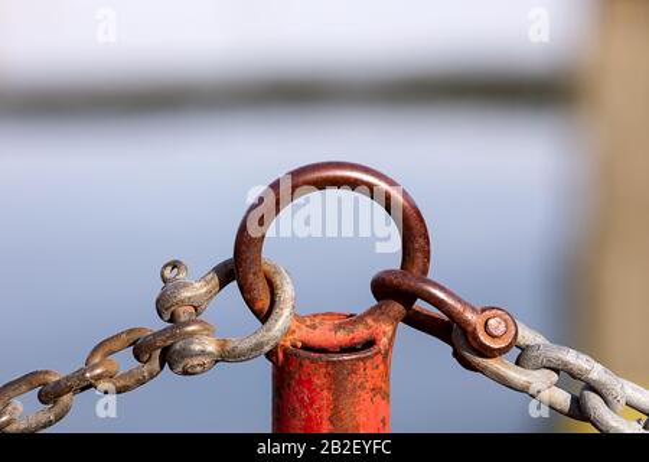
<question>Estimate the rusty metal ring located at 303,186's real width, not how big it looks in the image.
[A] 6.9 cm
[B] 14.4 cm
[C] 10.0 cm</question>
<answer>[C]</answer>
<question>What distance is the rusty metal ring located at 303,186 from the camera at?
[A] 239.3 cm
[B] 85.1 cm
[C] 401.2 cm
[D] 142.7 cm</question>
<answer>[B]</answer>
